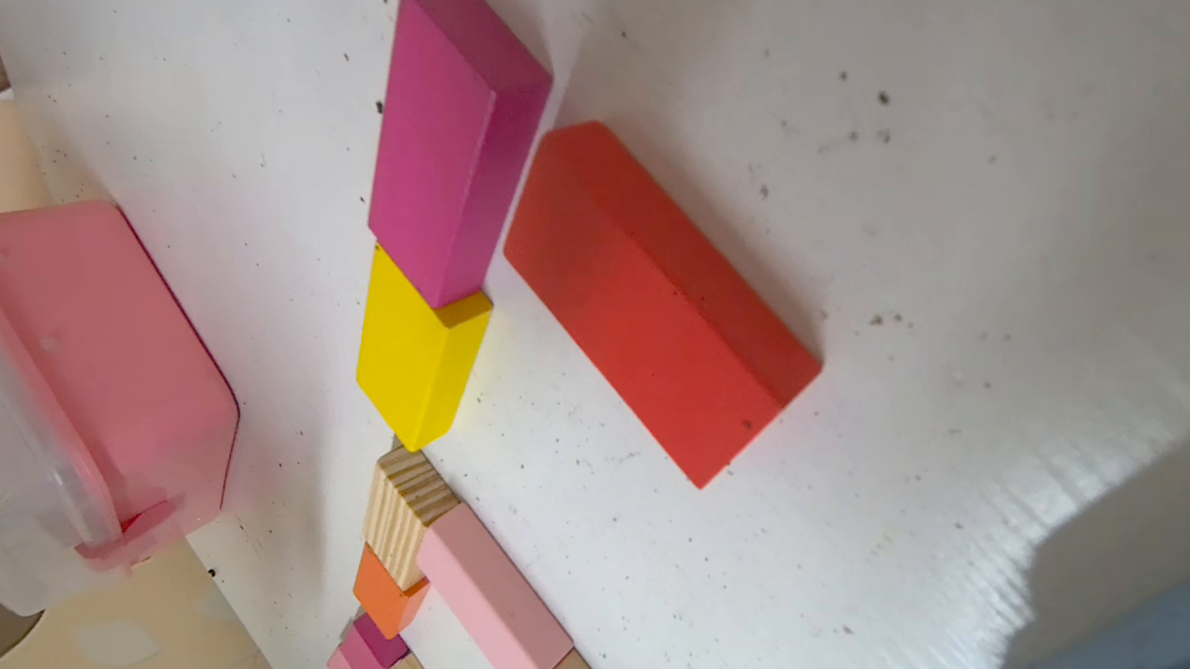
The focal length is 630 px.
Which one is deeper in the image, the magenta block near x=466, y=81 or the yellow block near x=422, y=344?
the yellow block
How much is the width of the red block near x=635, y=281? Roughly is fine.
3 centimeters
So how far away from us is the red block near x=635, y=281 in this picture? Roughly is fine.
11 centimeters
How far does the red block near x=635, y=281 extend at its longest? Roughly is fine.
6 centimeters
